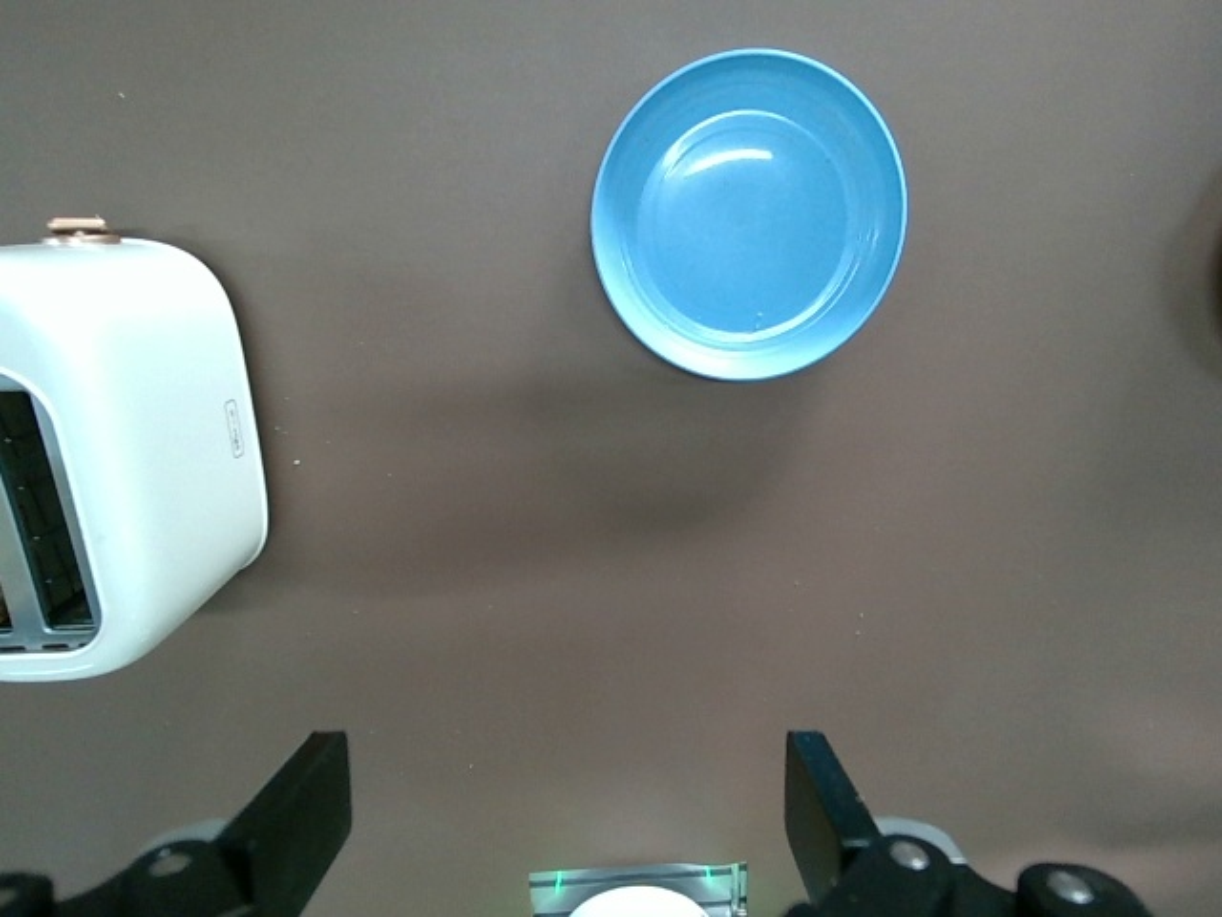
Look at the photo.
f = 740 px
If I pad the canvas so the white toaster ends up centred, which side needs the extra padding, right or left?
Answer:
left
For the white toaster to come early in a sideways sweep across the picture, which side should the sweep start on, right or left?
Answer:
left
